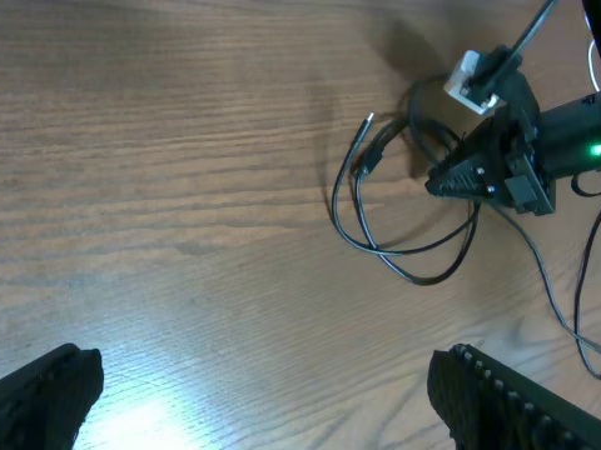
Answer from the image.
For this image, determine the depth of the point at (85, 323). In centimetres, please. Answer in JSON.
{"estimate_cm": 27}
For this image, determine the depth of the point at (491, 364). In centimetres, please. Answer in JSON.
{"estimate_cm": 8}
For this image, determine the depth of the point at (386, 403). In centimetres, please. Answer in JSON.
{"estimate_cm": 41}
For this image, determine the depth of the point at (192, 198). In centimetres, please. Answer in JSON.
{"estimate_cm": 31}
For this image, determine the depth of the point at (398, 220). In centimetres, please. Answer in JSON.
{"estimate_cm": 42}
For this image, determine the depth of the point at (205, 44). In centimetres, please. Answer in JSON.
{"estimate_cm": 32}
